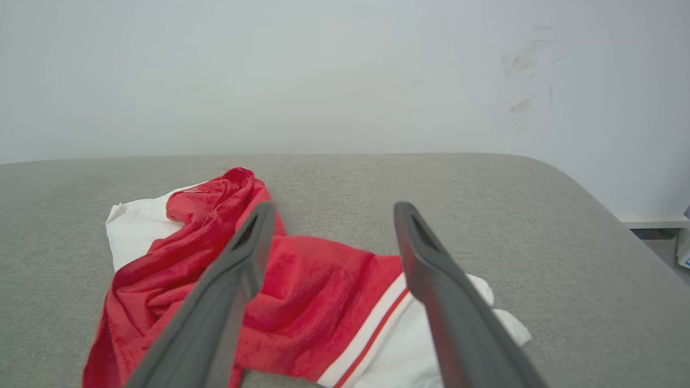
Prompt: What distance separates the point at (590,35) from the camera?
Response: about 54 cm

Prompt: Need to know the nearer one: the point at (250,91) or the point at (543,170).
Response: the point at (543,170)

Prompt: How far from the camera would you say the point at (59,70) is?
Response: about 58 cm

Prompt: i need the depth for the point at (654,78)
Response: about 58 cm

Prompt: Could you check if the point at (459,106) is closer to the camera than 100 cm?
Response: yes

